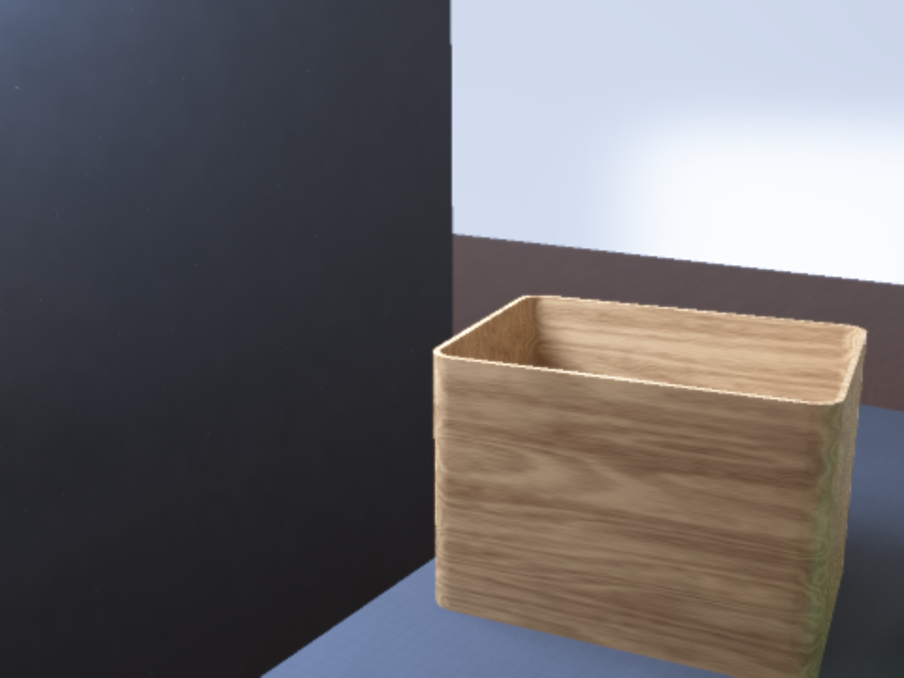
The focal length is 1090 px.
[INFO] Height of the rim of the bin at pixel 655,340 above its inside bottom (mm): 183
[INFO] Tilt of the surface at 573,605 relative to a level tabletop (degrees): 90
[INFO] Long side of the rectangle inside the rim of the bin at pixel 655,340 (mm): 256
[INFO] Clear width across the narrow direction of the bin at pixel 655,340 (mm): 183
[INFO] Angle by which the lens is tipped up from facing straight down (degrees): 74
